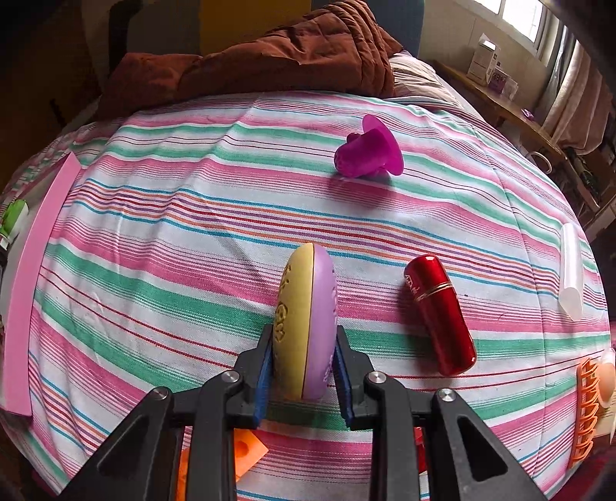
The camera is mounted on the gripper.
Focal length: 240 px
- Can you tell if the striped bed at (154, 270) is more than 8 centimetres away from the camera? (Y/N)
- Y.
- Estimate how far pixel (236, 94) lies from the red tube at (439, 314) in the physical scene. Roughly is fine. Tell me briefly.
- Somewhere around 34 centimetres.
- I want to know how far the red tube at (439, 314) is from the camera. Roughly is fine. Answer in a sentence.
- The camera is 11 centimetres from the red tube at (439, 314).
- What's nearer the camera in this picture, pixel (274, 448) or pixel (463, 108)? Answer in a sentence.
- It looks like pixel (274, 448) is nearer.
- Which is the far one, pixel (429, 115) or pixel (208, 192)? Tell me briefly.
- Probably pixel (429, 115).
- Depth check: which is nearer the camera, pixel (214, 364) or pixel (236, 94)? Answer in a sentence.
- Pixel (214, 364) is closer.
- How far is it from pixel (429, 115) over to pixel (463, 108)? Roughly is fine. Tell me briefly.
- roughly 15 centimetres
